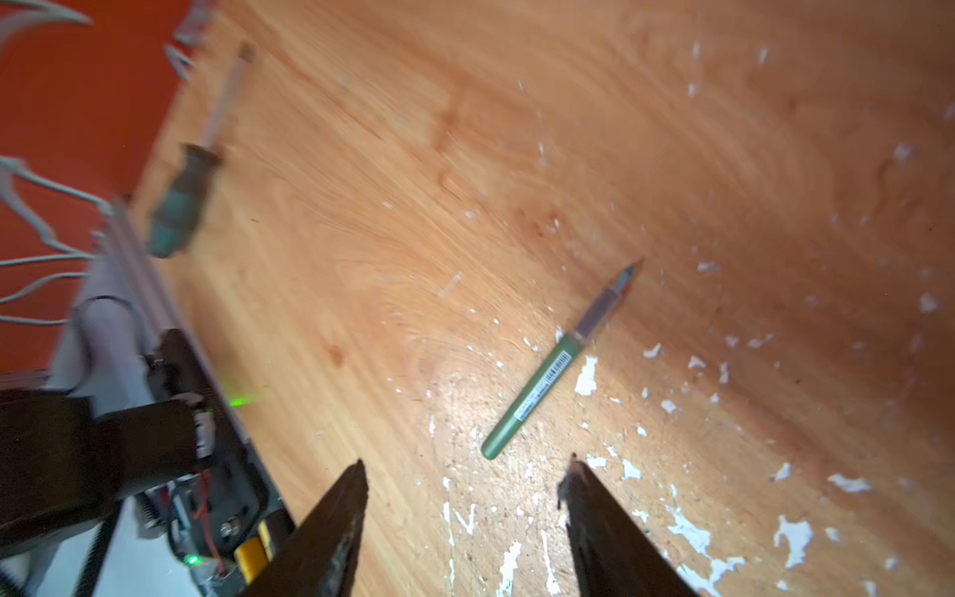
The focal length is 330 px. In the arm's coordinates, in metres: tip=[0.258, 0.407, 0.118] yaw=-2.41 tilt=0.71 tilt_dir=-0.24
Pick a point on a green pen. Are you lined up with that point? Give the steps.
Green pen: pixel (548, 376)
Where the gripper would land, going straight down: (547, 409)
Gap right in the image ≈ 0.003 m
Gap up in the image ≈ 0.019 m
Image right, in the arm's axes = (cos(yaw), sin(yaw)) = (cos(-2.41), sin(-2.41)) = (-0.744, -0.668)
Image up, in the arm's axes = (-sin(yaw), cos(yaw)) = (0.668, -0.744)
Move = gap right * image right + gap up * image up = 0.003 * (-0.744, -0.668) + 0.019 * (0.668, -0.744) = (0.010, -0.016) m
Target = tip + move = (0.258, 0.407) + (0.010, -0.016) = (0.268, 0.391) m
Distance to move = sqrt(0.010^2 + (-0.016)^2) = 0.019 m
Lined up (within 0.02 m)? 0.019 < 0.02, so yes
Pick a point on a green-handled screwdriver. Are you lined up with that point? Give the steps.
Green-handled screwdriver: pixel (180, 207)
Where the gripper would land, going straight down: (547, 409)
Gap right in the image ≈ -0.339 m
Gap up in the image ≈ 0.145 m
Image right, in the arm's axes = (cos(yaw), sin(yaw)) = (cos(-2.41), sin(-2.41)) = (-0.744, -0.668)
Image up, in the arm's axes = (-sin(yaw), cos(yaw)) = (0.668, -0.744)
Move = gap right * image right + gap up * image up = -0.339 * (-0.744, -0.668) + 0.145 * (0.668, -0.744) = (0.349, 0.119) m
Target = tip + move = (0.258, 0.407) + (0.349, 0.119) = (0.607, 0.526) m
Distance to move = sqrt(0.349^2 + 0.119^2) = 0.369 m
Lined up (within 0.02 m)? 0.369 >= 0.02, so no
